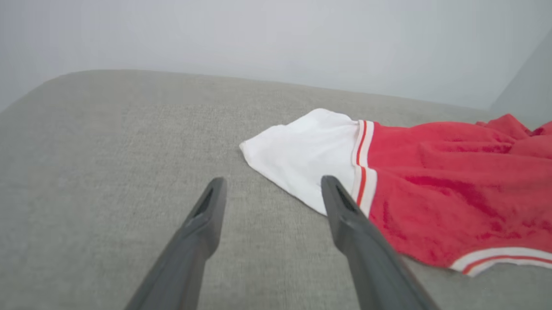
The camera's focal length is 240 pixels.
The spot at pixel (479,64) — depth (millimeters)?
Around 565mm
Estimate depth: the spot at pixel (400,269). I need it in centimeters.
Around 6.3cm
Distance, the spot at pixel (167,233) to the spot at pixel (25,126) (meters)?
Around 0.235m
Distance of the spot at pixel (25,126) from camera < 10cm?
No
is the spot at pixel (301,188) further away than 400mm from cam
No
